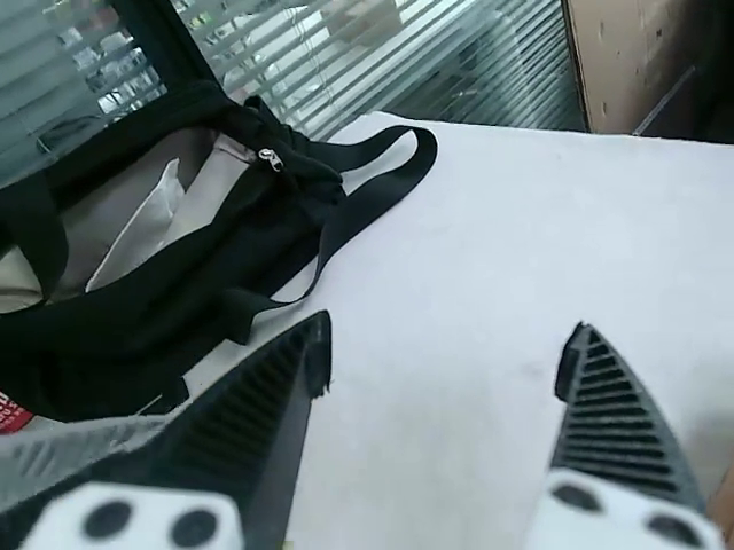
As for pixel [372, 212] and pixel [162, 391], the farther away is pixel [372, 212].
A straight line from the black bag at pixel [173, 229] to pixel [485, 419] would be 33.1 cm long.
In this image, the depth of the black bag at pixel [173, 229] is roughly 48.8 cm.
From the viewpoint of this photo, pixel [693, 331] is 33.2 cm away.
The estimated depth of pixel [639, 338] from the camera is 34.3 cm.
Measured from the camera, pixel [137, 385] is 45.7 cm away.
